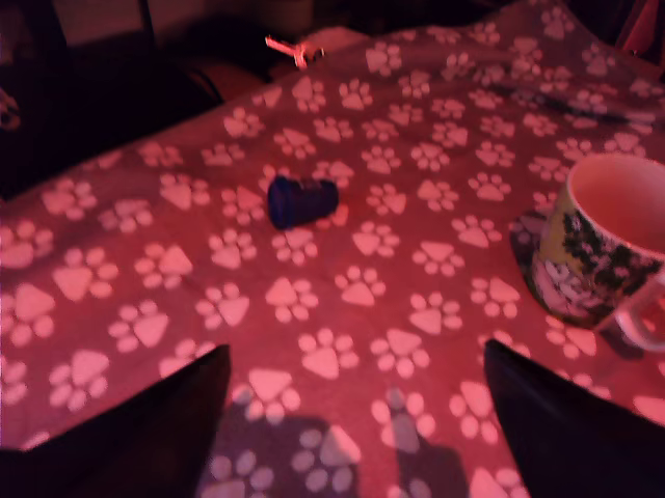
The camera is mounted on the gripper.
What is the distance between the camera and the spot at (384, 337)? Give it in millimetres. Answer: The spot at (384, 337) lies at roughly 278 millimetres from the camera.
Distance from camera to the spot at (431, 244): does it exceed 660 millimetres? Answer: no
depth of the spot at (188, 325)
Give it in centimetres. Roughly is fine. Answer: From where the picture was taken, the spot at (188, 325) is about 27 centimetres away.
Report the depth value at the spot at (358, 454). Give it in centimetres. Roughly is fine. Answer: From the viewpoint of this photo, the spot at (358, 454) is 23 centimetres away.
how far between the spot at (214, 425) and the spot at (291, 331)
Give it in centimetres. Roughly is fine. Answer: The distance from the spot at (214, 425) to the spot at (291, 331) is 16 centimetres.
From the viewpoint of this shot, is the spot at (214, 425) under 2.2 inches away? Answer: no
